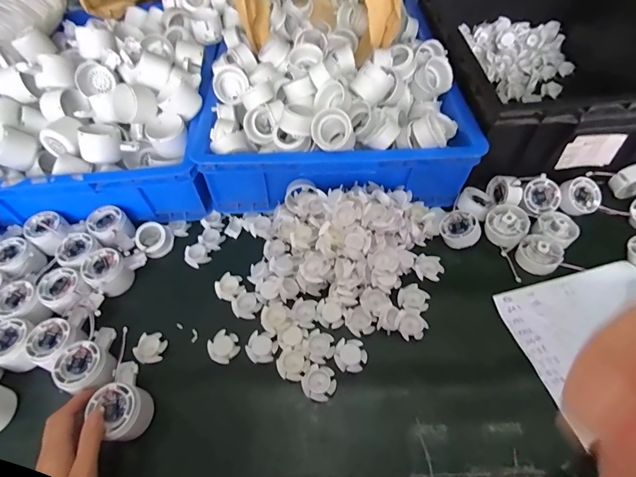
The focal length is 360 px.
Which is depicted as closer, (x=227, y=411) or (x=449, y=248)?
(x=227, y=411)

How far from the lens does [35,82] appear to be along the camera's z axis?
1.796 feet

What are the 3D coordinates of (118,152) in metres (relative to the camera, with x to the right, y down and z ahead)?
(-0.310, -0.134, 0.546)

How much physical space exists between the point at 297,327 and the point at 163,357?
183 millimetres

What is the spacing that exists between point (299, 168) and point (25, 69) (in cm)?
44.9

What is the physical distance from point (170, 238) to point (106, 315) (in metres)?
0.148

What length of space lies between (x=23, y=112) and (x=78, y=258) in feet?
0.850

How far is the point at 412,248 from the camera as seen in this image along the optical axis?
539 millimetres

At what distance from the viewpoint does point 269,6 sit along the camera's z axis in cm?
60.6

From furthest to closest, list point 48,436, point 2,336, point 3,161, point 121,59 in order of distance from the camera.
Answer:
point 121,59, point 3,161, point 2,336, point 48,436

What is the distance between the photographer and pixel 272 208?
1.899ft

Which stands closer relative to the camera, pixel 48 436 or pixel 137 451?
pixel 48 436

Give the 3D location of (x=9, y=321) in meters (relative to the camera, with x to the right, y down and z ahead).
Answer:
(-0.403, 0.108, 0.454)

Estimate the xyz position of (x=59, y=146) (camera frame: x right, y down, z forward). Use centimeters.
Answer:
(-39.7, -14.2, 53.8)

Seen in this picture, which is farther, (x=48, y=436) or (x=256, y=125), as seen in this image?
(x=256, y=125)

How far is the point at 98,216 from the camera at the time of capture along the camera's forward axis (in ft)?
1.810

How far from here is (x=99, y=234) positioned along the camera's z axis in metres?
0.542

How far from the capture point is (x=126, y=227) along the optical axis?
550 mm

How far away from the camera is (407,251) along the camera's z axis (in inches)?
20.69

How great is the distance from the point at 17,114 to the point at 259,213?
41.3cm

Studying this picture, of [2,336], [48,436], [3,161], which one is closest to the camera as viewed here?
[48,436]

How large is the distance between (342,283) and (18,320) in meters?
0.429

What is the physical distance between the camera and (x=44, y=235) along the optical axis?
21.39 inches
